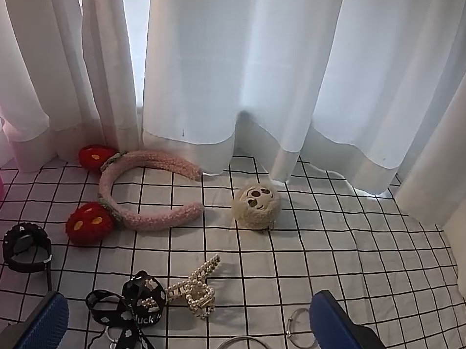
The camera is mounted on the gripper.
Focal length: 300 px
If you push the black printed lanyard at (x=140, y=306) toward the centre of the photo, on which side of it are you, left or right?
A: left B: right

A: left

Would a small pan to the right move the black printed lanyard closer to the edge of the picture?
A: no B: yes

B: yes

